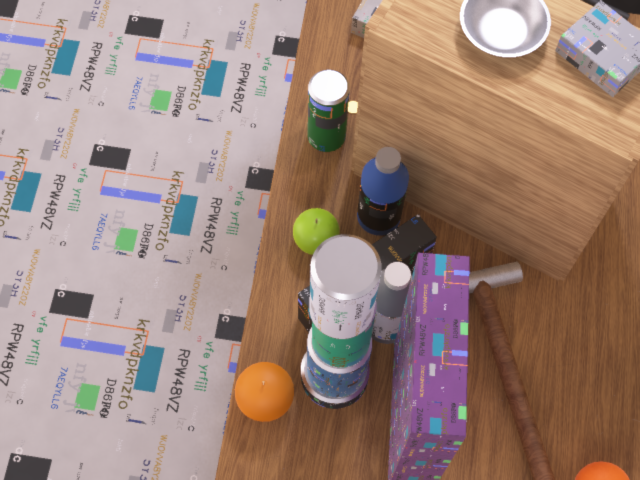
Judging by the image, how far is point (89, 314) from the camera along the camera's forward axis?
225.3 cm

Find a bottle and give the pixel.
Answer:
[390, 301]

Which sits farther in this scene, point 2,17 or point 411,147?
point 2,17

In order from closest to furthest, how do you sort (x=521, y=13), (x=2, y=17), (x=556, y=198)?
(x=521, y=13) < (x=556, y=198) < (x=2, y=17)

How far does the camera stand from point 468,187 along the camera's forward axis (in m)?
1.328

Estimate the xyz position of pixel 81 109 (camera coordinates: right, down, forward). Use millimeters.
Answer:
(-546, -299, 2450)

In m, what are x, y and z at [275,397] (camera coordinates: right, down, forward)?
(-0.053, 0.188, 1.276)

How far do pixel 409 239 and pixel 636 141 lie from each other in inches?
12.77

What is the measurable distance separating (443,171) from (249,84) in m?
1.231

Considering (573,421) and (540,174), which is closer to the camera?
(540,174)

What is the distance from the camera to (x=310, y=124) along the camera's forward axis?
1430 mm

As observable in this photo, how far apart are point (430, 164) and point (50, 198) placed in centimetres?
126.2

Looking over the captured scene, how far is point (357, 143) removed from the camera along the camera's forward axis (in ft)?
4.552

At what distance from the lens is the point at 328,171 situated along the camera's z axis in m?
1.467

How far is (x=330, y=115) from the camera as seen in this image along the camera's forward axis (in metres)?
1.382

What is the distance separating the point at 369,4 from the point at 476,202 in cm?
36.6

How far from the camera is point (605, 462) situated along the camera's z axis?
126.8cm

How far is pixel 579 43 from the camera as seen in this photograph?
111.9cm

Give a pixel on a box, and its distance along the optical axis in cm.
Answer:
[430,370], 104.5 cm
